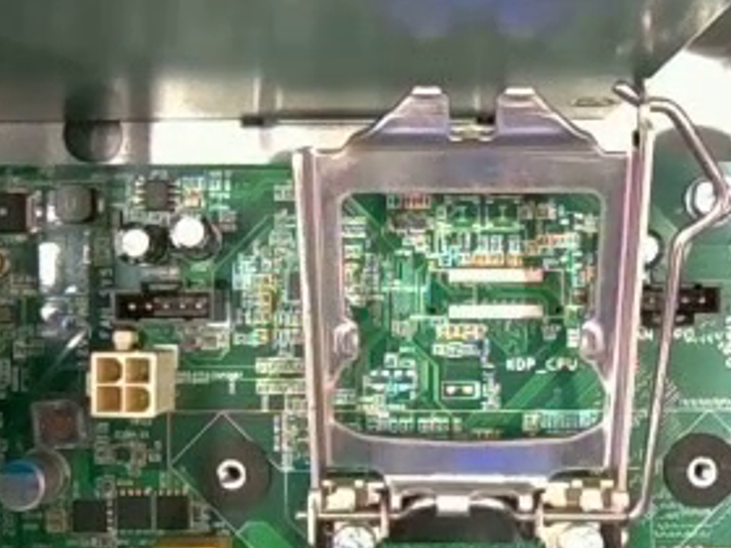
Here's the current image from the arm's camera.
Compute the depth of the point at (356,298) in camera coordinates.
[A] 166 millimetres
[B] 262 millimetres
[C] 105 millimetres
A
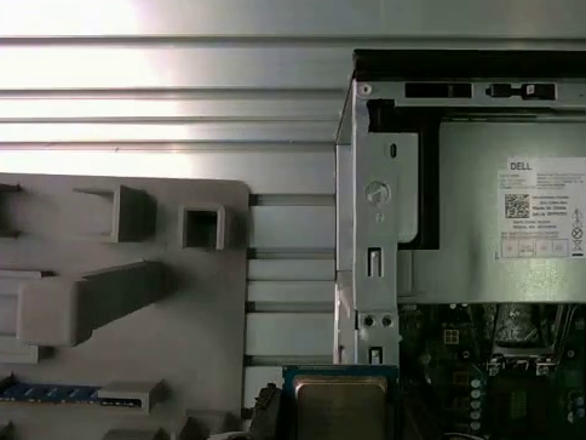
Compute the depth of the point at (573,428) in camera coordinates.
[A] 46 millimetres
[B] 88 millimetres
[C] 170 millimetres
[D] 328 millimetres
D
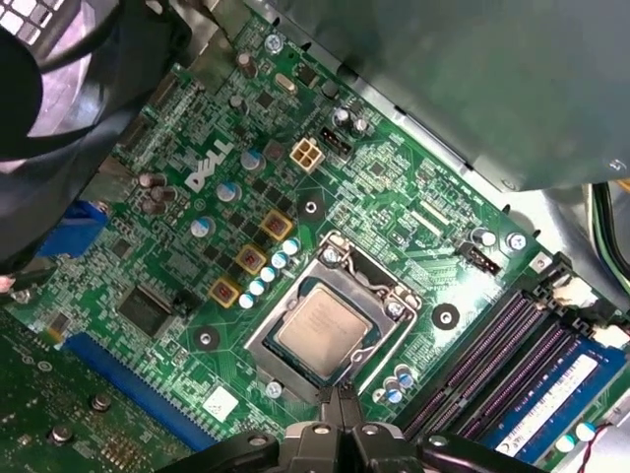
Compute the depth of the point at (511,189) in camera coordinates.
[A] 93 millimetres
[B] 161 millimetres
B
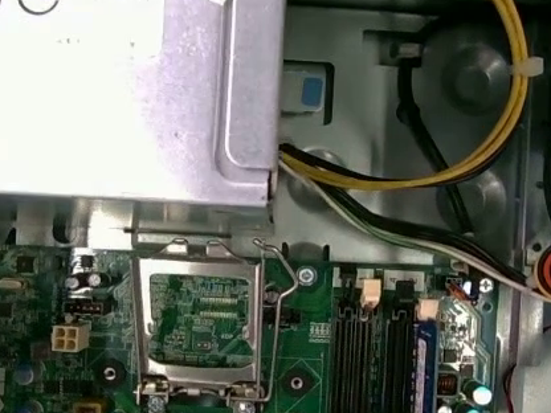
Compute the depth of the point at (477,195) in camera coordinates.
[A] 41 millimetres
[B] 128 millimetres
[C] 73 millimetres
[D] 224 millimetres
D
